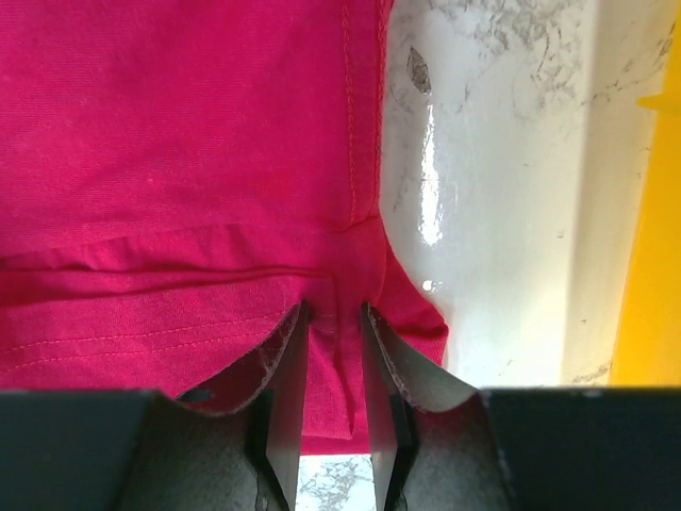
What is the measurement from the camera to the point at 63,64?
0.370ft

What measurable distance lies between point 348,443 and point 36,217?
0.149 metres

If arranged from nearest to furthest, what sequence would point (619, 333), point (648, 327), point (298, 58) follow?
point (298, 58)
point (648, 327)
point (619, 333)

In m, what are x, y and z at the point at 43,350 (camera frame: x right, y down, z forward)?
(-0.114, 0.036, 0.159)

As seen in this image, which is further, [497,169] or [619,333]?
[619,333]

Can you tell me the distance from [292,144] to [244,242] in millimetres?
37

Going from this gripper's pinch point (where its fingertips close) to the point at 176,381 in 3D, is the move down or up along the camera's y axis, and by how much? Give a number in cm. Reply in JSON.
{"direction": "down", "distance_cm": 2.8}

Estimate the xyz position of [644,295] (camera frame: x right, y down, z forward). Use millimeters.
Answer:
(101, 13, 136)

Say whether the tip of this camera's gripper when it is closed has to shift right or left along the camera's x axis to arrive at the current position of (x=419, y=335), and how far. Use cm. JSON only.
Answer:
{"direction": "right", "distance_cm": 3.2}

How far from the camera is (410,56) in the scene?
0.388ft

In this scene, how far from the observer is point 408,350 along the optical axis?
10.0 cm

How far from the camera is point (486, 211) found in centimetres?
13.9

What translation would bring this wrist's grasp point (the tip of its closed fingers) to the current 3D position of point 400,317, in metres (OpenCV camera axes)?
(0.025, 0.002, 0.006)

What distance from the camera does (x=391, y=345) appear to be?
10.4 centimetres

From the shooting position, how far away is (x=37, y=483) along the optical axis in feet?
0.099

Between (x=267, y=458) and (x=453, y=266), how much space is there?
0.331ft

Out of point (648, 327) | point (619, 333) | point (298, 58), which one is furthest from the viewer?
point (619, 333)

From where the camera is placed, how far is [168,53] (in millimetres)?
112

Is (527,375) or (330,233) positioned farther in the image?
(527,375)

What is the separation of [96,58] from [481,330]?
0.155 m

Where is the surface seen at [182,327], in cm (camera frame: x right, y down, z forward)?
(-5.7, 2.6, 15.1)

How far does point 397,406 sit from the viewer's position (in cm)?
6.7

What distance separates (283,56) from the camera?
112 millimetres

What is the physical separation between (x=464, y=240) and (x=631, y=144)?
2.24 inches

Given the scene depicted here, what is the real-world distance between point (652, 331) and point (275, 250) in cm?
12.5

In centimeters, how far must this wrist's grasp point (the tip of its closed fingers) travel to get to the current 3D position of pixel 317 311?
0.6

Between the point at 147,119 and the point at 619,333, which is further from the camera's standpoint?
the point at 619,333
